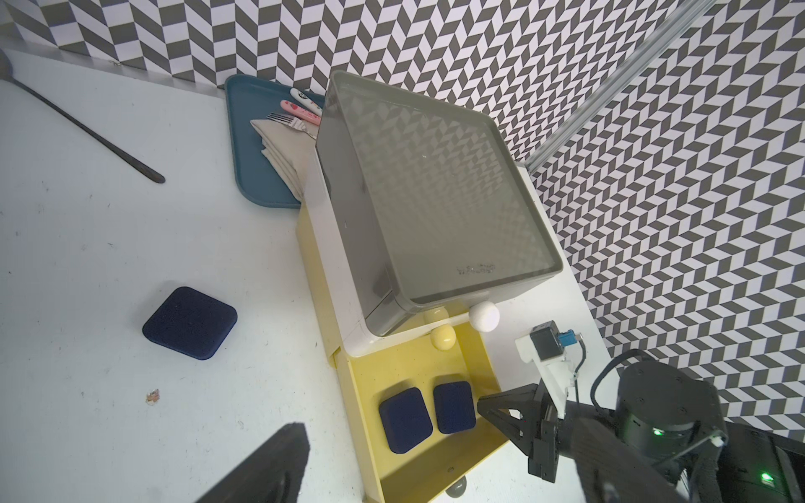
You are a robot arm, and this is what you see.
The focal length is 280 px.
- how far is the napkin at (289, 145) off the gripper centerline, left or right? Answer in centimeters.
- Estimate: 19.7 cm to the left.
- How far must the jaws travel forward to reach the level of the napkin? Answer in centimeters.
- Still 37.5 cm.
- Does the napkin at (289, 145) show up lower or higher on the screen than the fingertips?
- The napkin at (289, 145) is higher in the photo.
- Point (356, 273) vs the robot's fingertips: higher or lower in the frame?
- In the frame, point (356, 273) appears higher than the robot's fingertips.
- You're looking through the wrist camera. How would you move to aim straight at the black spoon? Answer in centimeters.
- Jog 31.7 cm to the left and 3.6 cm up.
